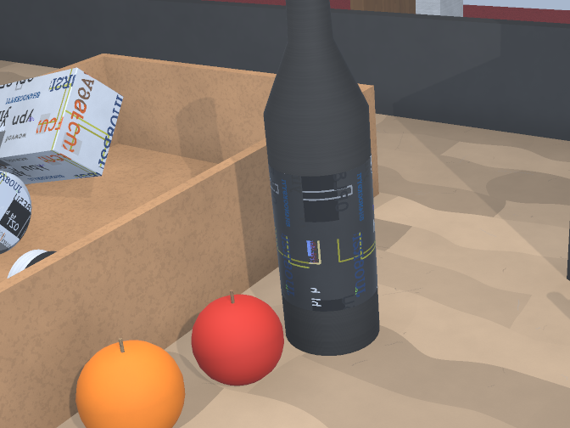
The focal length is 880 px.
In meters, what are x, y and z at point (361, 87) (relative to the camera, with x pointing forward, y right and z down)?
(0.891, 0.077, -0.127)

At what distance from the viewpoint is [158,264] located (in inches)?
26.86

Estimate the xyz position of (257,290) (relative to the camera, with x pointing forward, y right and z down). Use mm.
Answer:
(781, -24, 67)

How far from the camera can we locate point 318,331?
0.672m

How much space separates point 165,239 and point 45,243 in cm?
26.4

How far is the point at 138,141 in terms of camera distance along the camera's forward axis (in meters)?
1.129

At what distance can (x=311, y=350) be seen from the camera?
2.238ft

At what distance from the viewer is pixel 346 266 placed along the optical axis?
649 mm

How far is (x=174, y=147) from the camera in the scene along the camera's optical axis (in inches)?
43.02

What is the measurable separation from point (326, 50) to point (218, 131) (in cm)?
44.7

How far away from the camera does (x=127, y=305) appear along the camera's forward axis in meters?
0.663

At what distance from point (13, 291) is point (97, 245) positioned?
0.241 ft

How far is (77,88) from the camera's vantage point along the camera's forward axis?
86.2 cm

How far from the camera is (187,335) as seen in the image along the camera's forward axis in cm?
72.4

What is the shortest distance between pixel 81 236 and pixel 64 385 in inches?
11.87

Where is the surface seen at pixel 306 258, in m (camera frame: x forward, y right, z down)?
(0.647, 0.016, 0.033)
